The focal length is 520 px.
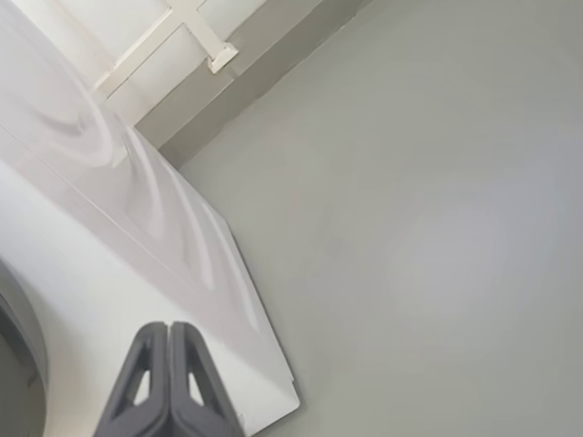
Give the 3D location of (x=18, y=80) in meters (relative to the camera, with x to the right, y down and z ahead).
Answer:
(-0.252, -0.132, 0.438)

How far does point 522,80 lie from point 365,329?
0.38 meters

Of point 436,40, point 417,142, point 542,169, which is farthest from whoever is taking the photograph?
point 436,40

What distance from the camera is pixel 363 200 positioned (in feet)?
2.50

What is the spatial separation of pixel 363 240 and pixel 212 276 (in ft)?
0.74

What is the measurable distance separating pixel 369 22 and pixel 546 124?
491 millimetres

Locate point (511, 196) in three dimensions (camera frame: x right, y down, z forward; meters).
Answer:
(0.226, -0.021, 0.634)

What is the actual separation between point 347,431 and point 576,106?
17.15 inches

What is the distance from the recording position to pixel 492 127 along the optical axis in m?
0.72

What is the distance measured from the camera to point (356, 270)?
26.93 inches

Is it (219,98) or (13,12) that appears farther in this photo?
(219,98)

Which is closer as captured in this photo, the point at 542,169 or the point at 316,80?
the point at 542,169

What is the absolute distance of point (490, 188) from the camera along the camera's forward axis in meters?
0.66

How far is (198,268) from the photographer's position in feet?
1.79

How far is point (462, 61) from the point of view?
832 millimetres

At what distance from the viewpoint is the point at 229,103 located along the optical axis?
3.545ft

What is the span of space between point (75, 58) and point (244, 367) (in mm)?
804

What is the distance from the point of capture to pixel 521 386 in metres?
0.49

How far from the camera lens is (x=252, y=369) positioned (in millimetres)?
514

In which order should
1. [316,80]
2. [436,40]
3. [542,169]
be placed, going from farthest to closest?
1. [316,80]
2. [436,40]
3. [542,169]

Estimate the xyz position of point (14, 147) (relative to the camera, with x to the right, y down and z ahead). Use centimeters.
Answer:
(-20.8, -5.6, 35.3)

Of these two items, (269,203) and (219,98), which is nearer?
(269,203)

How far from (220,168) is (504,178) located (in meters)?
0.54
